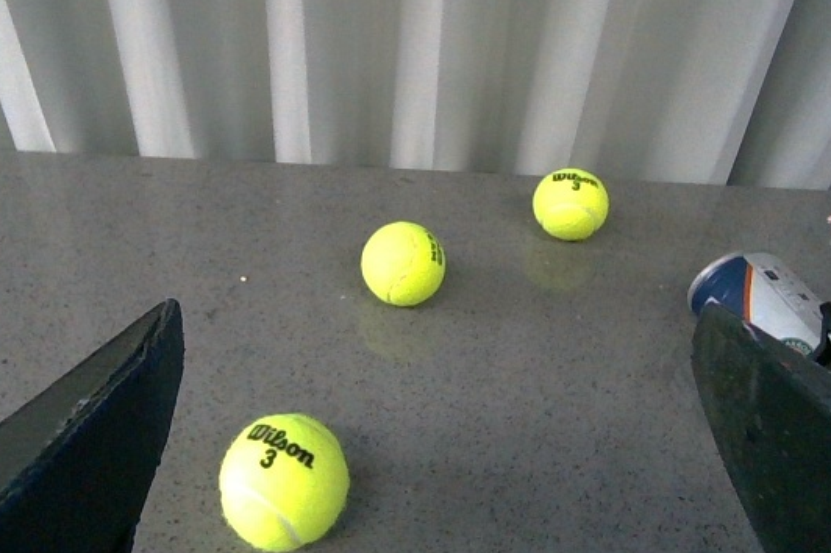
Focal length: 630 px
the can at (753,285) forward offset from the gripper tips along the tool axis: 252 mm.
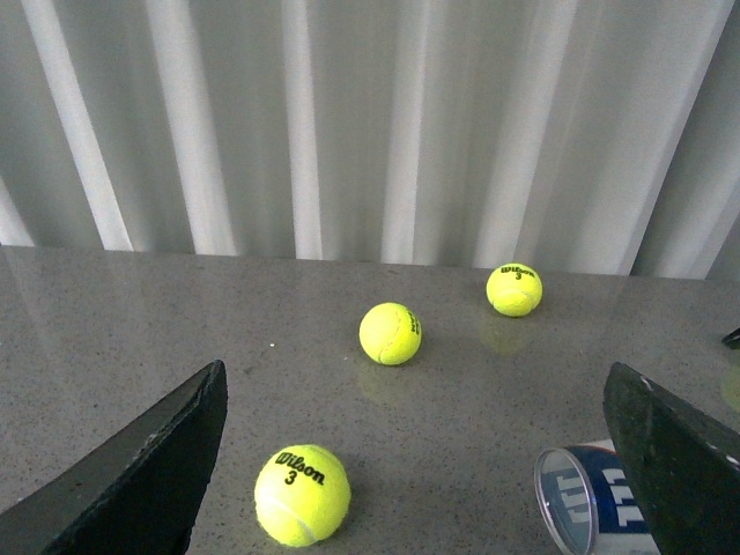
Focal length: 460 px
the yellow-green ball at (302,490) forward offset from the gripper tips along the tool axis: 121 mm.
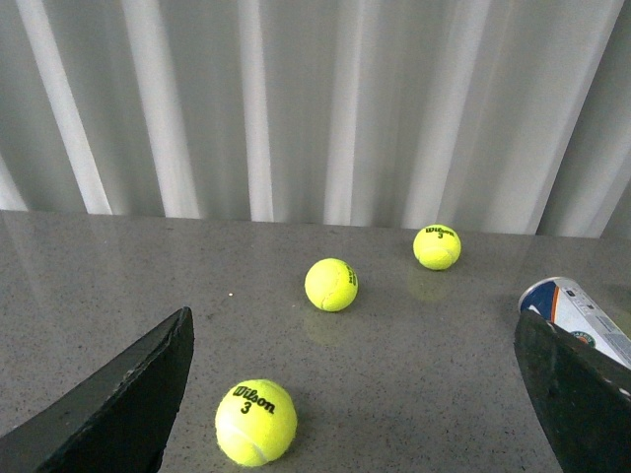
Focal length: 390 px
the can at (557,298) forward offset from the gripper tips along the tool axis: 229 mm.
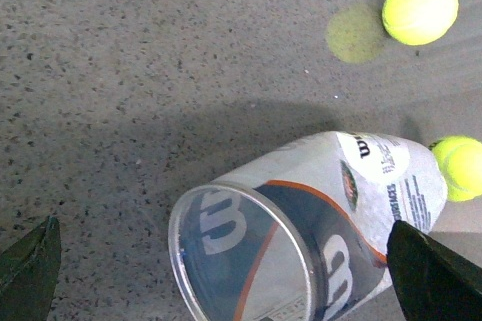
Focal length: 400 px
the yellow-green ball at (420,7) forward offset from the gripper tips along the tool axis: 328 mm.
